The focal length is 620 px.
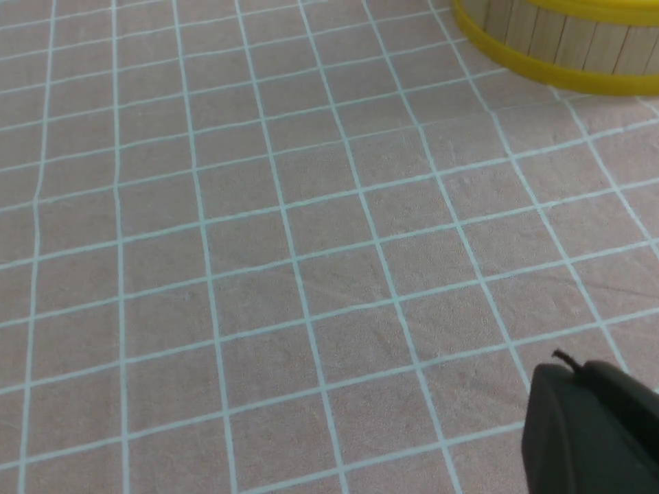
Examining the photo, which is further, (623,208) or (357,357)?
(623,208)

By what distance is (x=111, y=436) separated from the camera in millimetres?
300

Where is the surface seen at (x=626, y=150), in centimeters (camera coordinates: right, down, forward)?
(18.0, -5.9, 37.8)

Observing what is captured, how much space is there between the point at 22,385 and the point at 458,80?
32.6 centimetres

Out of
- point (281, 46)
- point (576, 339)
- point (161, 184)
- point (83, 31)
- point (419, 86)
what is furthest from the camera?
point (83, 31)

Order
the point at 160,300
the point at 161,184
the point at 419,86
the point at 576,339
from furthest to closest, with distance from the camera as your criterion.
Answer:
the point at 419,86 → the point at 161,184 → the point at 160,300 → the point at 576,339

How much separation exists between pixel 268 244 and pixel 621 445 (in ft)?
0.93

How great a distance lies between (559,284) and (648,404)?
24.0 centimetres

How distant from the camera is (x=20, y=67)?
47.3 cm

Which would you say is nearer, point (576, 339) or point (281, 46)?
point (576, 339)

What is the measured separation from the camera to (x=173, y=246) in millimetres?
363

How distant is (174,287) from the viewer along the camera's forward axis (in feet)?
1.14

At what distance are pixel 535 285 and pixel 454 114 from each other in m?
0.14

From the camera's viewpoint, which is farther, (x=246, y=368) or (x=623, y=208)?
(x=623, y=208)

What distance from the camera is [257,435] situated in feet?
0.96

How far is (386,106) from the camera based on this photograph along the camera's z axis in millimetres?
418

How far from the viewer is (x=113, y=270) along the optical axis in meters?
0.36

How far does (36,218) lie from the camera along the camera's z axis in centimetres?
38.3

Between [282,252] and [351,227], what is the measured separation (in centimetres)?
4.3

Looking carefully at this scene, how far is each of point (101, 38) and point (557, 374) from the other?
1.547ft

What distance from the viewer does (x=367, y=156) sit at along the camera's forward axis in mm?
393

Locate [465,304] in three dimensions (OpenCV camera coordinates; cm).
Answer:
(7.1, 3.1, 32.6)

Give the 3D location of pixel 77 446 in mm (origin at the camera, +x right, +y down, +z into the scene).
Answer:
(-121, 96, 298)
